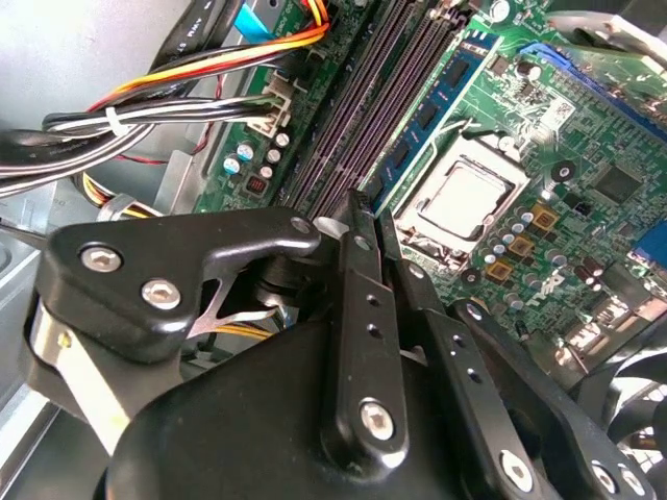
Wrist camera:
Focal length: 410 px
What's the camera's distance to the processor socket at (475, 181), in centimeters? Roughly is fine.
20 cm

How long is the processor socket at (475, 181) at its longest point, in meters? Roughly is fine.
0.07 m

